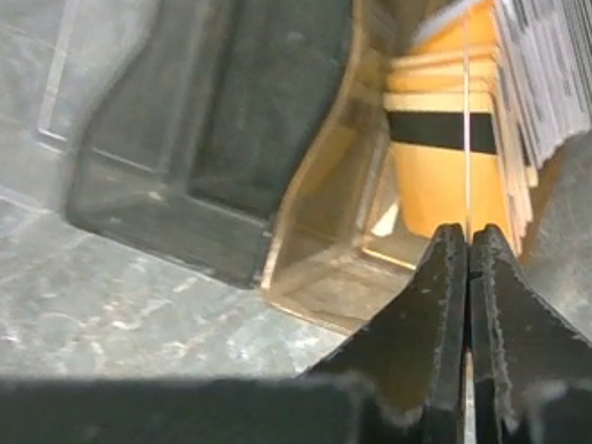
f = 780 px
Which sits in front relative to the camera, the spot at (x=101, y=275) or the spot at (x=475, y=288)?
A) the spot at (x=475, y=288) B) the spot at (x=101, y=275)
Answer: A)
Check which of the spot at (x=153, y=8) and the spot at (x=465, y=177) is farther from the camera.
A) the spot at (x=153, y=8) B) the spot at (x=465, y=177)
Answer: A)
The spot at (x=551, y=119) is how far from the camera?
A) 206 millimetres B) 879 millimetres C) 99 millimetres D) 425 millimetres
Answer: A)
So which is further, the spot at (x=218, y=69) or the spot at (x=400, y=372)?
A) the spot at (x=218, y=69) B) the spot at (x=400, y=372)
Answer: A)
